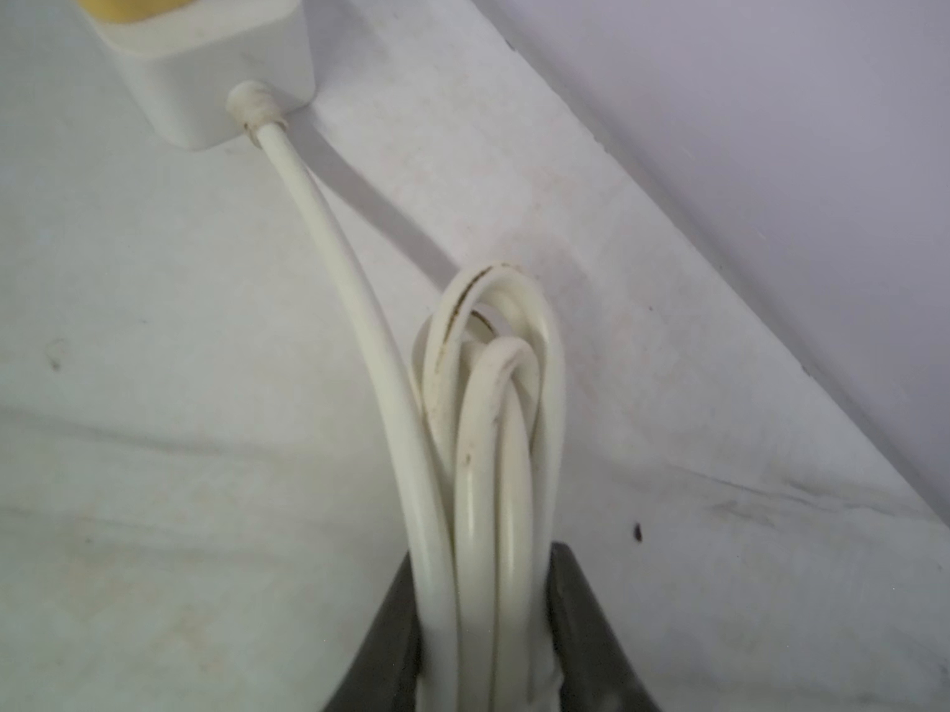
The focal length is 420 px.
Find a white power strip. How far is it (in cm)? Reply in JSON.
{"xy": [184, 56], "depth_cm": 9.8}
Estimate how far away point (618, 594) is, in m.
0.125
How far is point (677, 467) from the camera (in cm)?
14.0
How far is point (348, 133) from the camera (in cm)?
13.1
